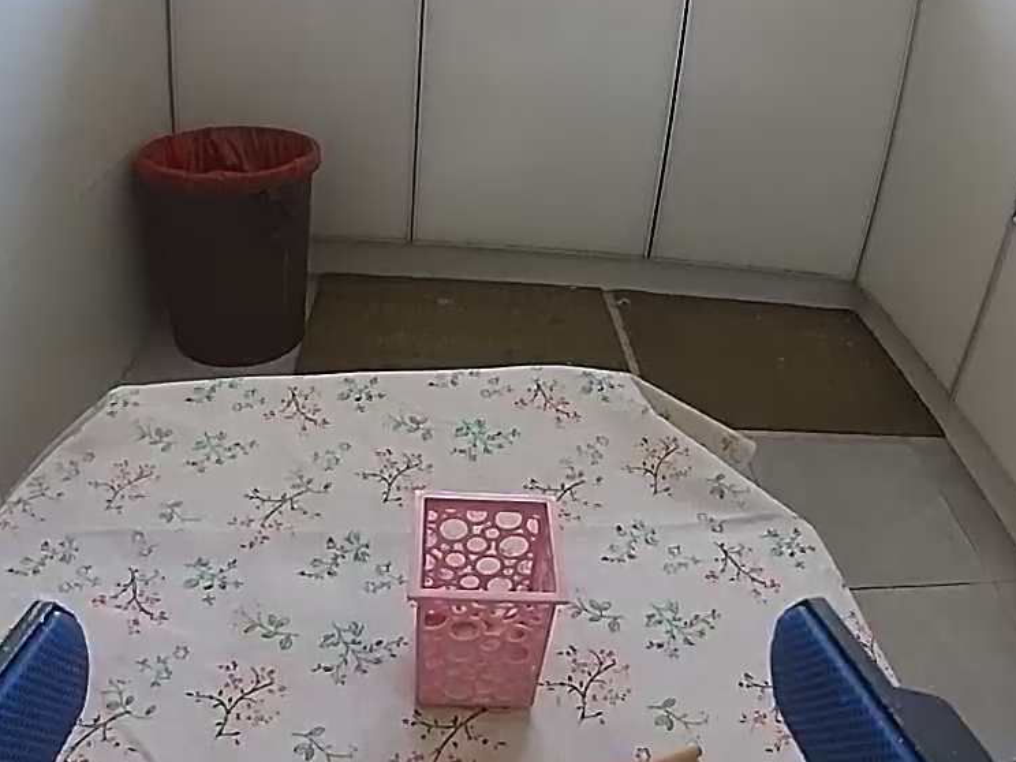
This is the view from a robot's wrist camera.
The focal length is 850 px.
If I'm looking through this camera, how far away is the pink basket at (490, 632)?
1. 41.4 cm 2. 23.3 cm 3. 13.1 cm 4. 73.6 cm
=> 1.
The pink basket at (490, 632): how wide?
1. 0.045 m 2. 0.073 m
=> 2.
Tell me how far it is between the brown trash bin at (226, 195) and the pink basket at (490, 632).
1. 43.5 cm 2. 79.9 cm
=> 2.
